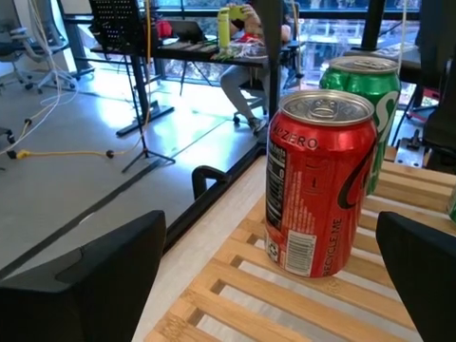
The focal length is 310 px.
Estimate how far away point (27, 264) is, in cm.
158.9
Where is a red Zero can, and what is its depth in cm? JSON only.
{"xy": [322, 134], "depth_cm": 17.3}
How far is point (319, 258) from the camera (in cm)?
20.9
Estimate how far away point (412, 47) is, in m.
0.963
